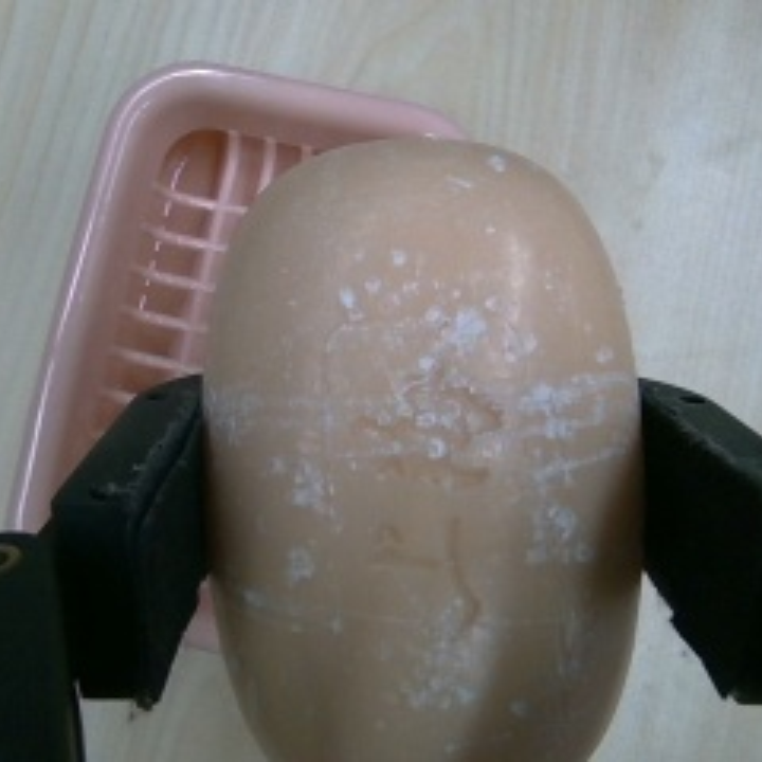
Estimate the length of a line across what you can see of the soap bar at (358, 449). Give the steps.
Real span ≈ 5.1 cm
Edges: (207, 449), (639, 449)
Span in the image = 639 − 207 = 432 px
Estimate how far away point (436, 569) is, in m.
0.071
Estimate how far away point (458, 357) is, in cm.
7.2
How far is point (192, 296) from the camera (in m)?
0.164
